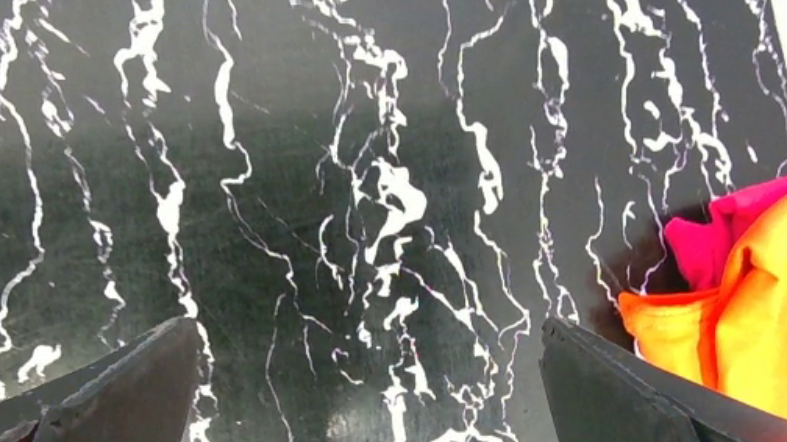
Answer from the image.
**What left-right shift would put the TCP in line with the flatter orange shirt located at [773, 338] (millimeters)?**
Close to 203 millimeters to the right.

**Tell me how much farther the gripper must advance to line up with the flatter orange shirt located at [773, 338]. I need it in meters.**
0.08 meters.

